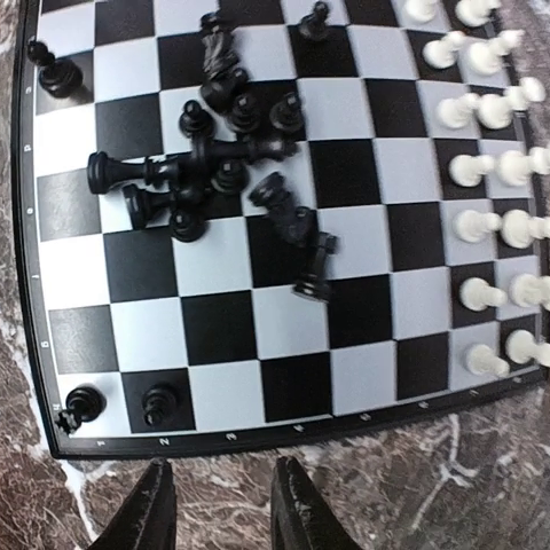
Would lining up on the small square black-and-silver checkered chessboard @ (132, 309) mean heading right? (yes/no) No
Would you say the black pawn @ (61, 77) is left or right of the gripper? left
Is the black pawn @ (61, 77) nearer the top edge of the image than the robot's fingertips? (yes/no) Yes
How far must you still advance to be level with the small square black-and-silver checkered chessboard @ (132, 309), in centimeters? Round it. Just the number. 8
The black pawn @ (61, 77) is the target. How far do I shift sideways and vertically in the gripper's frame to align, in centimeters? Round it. 8 to the left, then 10 up
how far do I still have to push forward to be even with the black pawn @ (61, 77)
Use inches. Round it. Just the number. 5
